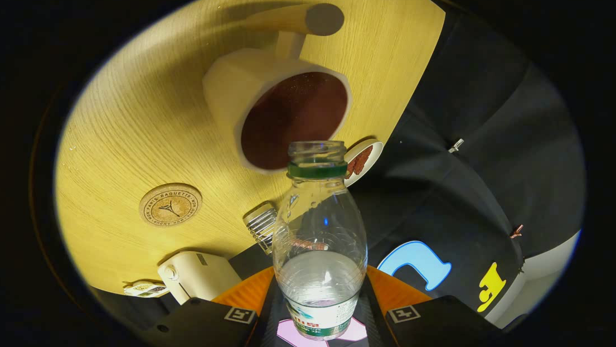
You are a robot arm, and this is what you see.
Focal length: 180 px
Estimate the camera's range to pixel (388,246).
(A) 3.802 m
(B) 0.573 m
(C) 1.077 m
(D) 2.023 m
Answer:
B
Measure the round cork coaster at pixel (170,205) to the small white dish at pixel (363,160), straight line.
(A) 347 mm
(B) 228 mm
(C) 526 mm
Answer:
C
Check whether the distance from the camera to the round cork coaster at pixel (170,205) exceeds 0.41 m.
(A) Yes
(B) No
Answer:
B
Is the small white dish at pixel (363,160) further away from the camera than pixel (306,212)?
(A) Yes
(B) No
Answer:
A
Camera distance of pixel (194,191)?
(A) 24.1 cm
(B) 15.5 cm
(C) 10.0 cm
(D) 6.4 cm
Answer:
A
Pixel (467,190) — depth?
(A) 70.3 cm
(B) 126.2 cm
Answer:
A
